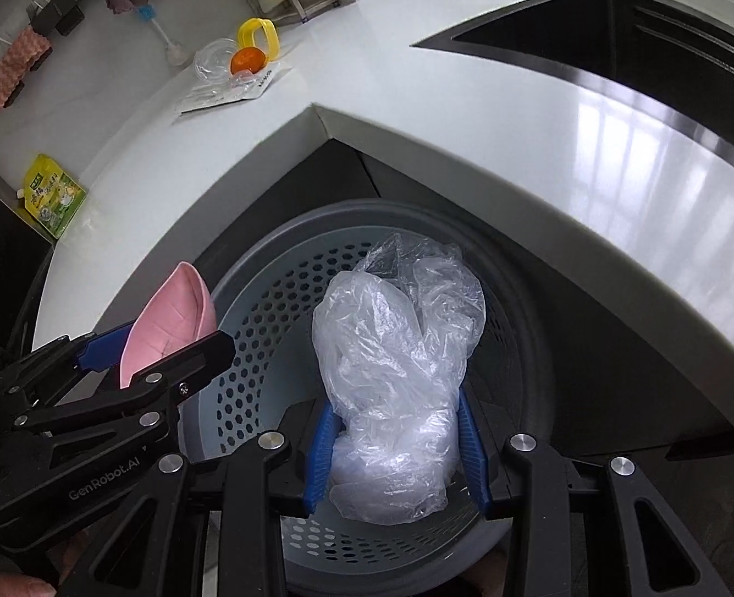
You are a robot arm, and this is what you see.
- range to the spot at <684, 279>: 74 millimeters
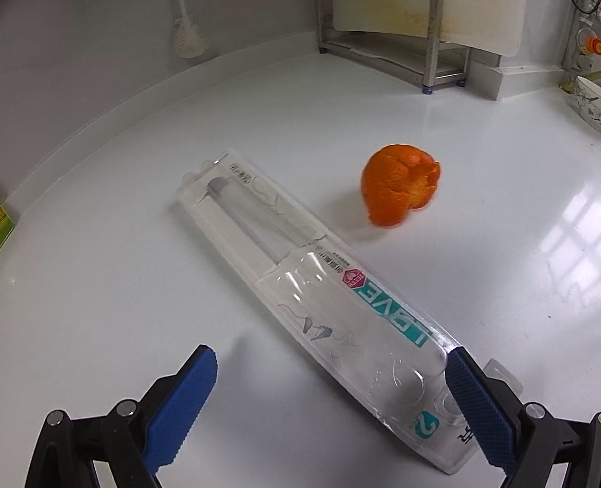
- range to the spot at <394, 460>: 92 millimeters
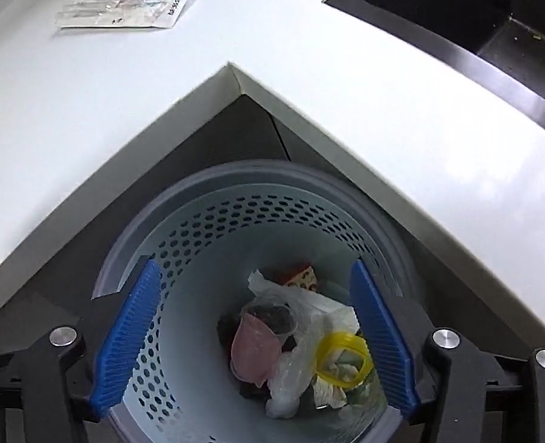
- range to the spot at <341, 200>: 263 millimeters
